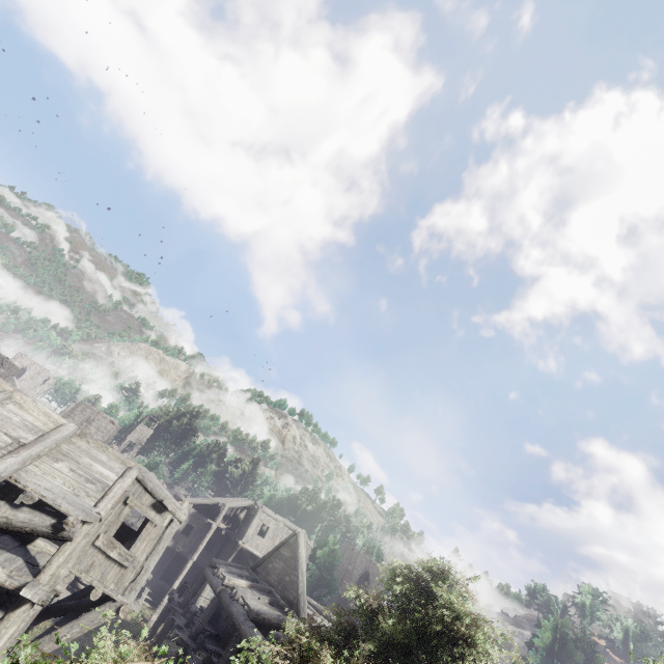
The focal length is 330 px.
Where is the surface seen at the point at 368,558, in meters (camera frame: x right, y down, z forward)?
(5.04, 31.00, 45.41)

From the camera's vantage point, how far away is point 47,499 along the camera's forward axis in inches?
330

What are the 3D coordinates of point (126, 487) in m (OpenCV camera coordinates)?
(-6.47, 4.88, 10.44)

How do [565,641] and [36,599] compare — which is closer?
[36,599]

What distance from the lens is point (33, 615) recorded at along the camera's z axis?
9273mm

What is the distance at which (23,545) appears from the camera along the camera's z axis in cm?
957

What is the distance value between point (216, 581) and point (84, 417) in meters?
28.3

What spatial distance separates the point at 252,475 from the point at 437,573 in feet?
213

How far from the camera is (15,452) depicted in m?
8.55

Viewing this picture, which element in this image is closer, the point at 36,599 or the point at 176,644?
the point at 36,599

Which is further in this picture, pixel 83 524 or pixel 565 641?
pixel 565 641

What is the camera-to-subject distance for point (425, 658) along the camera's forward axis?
30.5ft

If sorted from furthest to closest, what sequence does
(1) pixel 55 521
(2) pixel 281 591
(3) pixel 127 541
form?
1. (2) pixel 281 591
2. (3) pixel 127 541
3. (1) pixel 55 521

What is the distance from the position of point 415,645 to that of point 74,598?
13152mm

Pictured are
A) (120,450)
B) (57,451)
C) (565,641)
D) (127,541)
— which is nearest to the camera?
(57,451)

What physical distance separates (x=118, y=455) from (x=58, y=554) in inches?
208

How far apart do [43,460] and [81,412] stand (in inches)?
1325

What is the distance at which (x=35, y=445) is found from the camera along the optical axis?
9.16 meters

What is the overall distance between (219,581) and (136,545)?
365 inches

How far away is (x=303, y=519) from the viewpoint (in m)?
79.5

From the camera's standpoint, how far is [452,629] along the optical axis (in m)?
7.97

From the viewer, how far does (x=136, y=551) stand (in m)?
10.8

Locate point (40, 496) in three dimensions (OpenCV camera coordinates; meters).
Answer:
(-7.31, 4.13, 8.34)
